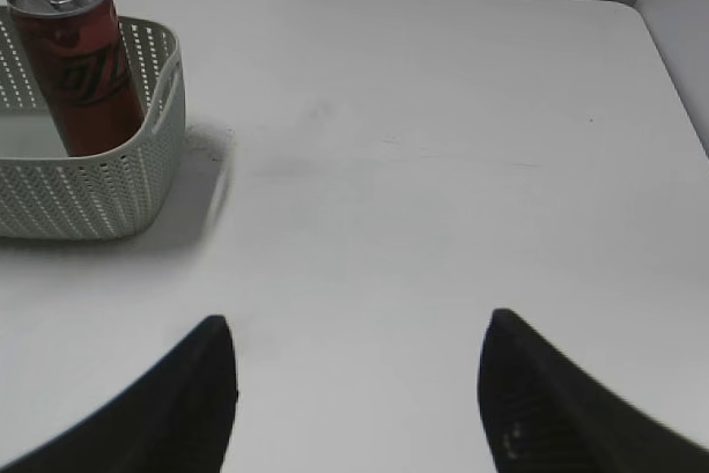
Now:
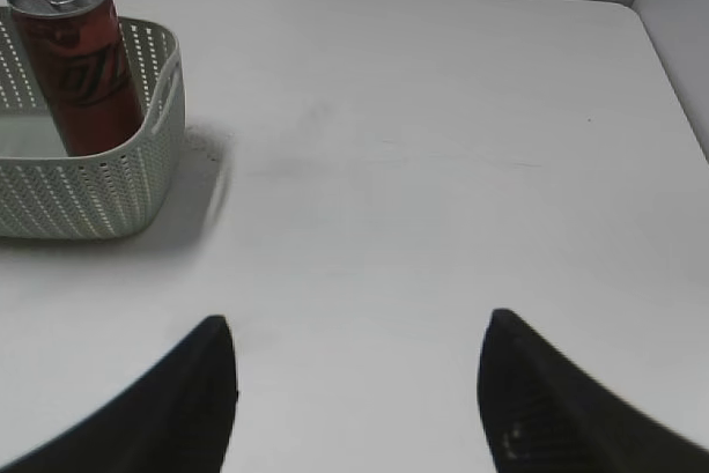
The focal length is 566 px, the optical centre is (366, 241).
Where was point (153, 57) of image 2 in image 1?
[153, 56]
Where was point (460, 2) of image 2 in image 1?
[461, 1]
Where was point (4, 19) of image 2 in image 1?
[3, 18]
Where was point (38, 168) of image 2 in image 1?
[38, 168]
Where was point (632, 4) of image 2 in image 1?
[634, 3]
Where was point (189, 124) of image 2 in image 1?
[189, 124]
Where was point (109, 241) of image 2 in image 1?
[109, 241]
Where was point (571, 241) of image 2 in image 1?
[573, 241]
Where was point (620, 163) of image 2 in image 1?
[621, 163]
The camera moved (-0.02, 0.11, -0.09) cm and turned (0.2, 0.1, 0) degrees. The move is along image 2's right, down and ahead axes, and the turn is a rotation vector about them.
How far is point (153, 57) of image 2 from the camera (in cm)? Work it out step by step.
Same point in image 1: (153, 56)
Lens distortion: small
With the camera's turn undone = (153, 56) rotated by (-0.2, -0.1, 0) degrees = (152, 58)
Disparity in x = 152 - 153 = -1 px, too small to triangulate
Estimated depth: about 39.7 cm
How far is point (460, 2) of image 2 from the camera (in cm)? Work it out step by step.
Same point in image 1: (461, 1)
Lens distortion: small
With the camera's turn undone = (461, 1) rotated by (-0.2, -0.1, 0) degrees = (460, 3)
Disparity in y = 3 - 2 = 1 px, too small to triangulate
Estimated depth: about 61.2 cm
